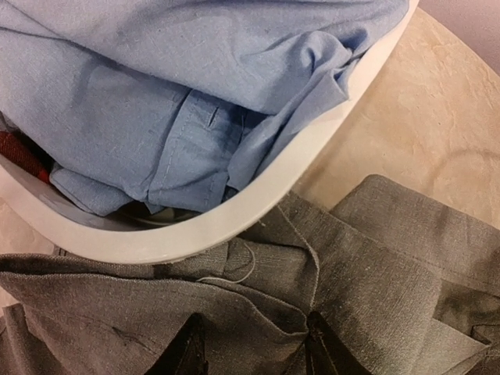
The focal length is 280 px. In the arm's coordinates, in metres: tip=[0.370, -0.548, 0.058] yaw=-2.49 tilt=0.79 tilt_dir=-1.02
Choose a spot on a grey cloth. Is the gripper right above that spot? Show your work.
Grey cloth: pixel (363, 263)
Going straight down, the gripper lands at: (254, 324)
Error right in the picture ≈ 0.047 m
Error up in the picture ≈ 0.021 m
Picture right, in the arm's axes = (cos(yaw), sin(yaw)) = (cos(-2.49), sin(-2.49)) = (-0.795, -0.606)
Picture up, in the arm's axes = (-sin(yaw), cos(yaw)) = (0.606, -0.795)
Move = error right × picture right + error up × picture up = 0.047 × (-0.795, -0.606) + 0.021 × (0.606, -0.795) = (-0.025, -0.045) m
Target = tip + move = (0.370, -0.548) + (-0.025, -0.045) = (0.345, -0.593) m
Length of the move = √((-0.025)² + (-0.045)²) = 0.051 m
Lined up (within 0.02 m)? 0.051 ≥ 0.02, so no
